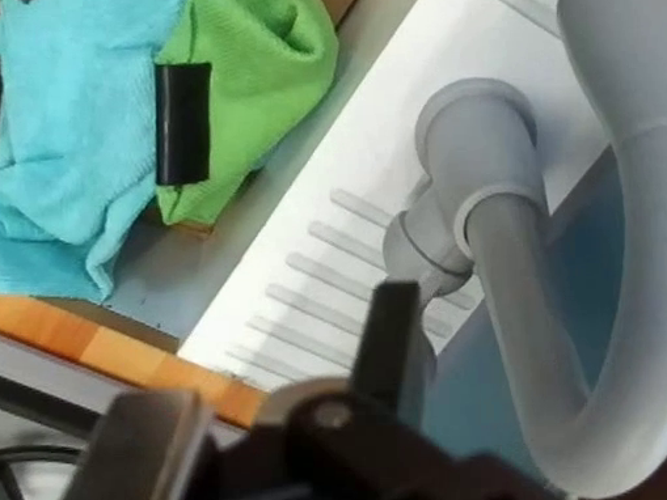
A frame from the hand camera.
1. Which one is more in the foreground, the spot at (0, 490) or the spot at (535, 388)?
spot at (535, 388)
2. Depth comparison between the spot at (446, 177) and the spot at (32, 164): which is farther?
spot at (32, 164)
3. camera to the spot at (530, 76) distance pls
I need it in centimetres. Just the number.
38.1
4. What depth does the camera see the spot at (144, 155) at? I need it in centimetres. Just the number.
40.9
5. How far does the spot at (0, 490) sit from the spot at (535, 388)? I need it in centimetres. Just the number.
27.9
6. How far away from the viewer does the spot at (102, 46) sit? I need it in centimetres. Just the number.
41.9
